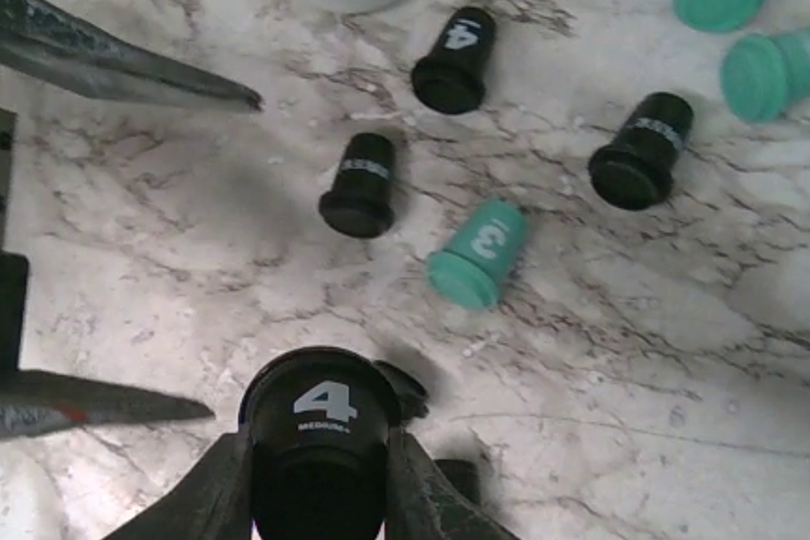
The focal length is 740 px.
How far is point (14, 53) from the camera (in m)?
0.186
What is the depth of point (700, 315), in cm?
31.3
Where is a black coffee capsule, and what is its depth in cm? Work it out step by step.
Position in the image: (632, 167)
Edge pixels: (620, 128), (672, 174)
Apparent size = √((672 − 620)² + (174 − 128)²) = 69 px
Physical size ≈ 2.9 cm
Depth = focal length × physical size / apparent size = 740 × 2.9 / 69 = 31.1 cm
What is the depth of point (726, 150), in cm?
32.0
